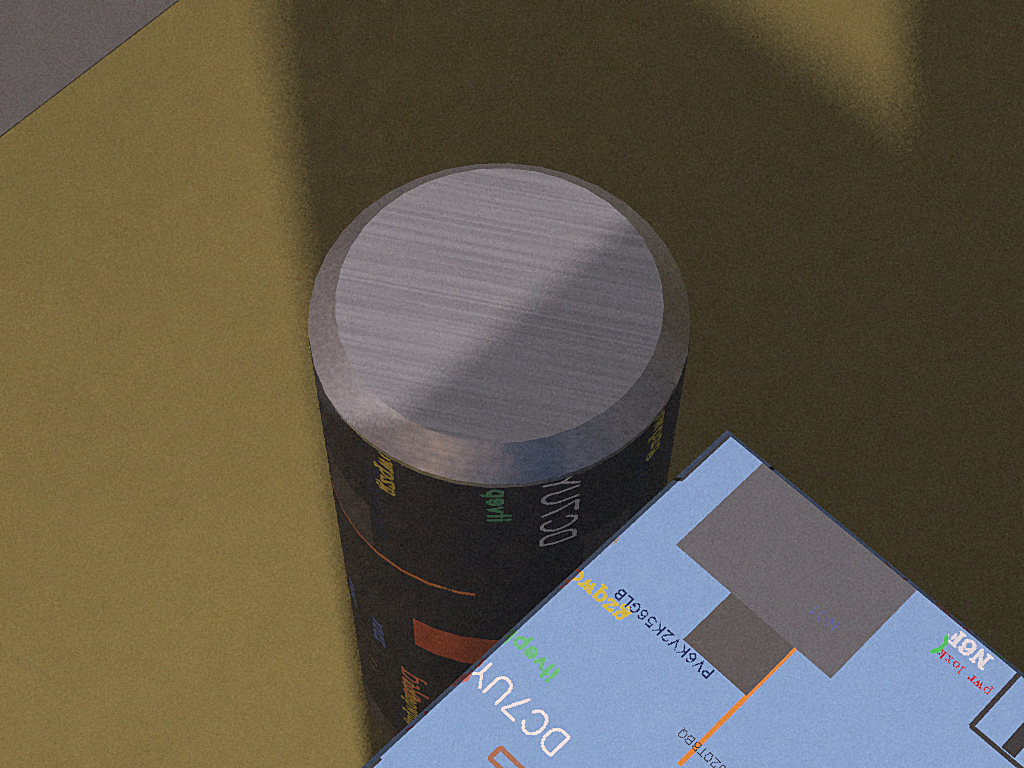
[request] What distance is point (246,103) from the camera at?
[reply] From where the picture was taken, point (246,103) is about 445 mm away.
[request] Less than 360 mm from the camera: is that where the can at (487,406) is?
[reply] yep
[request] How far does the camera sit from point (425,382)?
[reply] The range from the camera to point (425,382) is 249 mm.
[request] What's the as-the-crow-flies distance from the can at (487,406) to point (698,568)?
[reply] The direct distance between the can at (487,406) and point (698,568) works out to 56 mm.
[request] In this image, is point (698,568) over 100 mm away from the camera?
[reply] yep
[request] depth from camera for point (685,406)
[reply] The camera sees point (685,406) at a depth of 403 mm.
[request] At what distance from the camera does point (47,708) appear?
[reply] From the lens, point (47,708) is about 367 mm away.
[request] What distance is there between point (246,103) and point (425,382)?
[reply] Measured in 3D, the distance from point (246,103) to point (425,382) is 213 mm.
